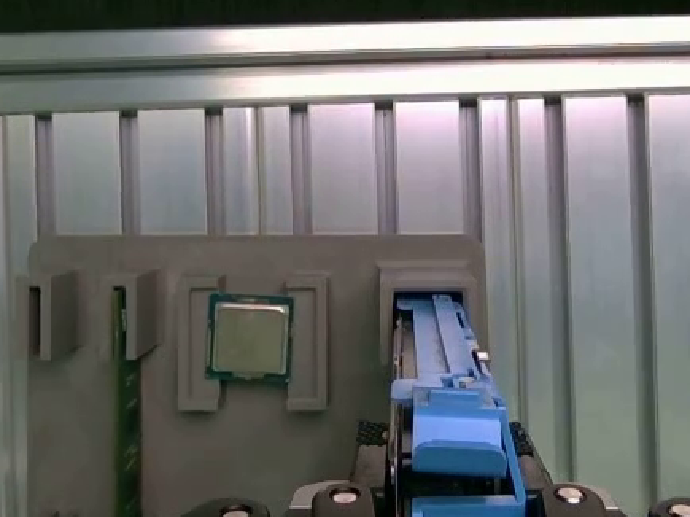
If a sideways scanning beam hits the processor chip at (x=247, y=339) after the disk, is it travelling toward the left or right?
Left
Would a coin placed midway between the processor chip at (x=247, y=339) and the disk be on the right of the disk in the photo?
No
Does `assert z(the processor chip at (x=247, y=339)) <= z(the disk)` pass, with z the distance along the camera's optical axis?
No
